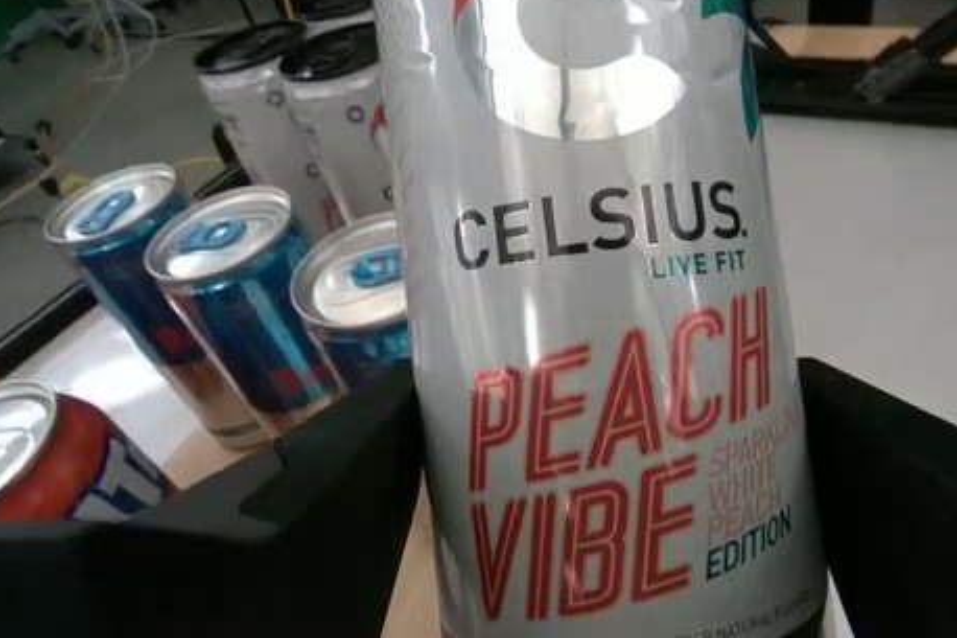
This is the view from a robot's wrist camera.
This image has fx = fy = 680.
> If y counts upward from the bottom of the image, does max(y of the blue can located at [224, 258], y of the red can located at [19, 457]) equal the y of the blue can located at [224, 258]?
yes
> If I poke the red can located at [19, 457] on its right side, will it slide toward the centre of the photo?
no
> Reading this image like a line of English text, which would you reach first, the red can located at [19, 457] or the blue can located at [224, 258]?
the red can
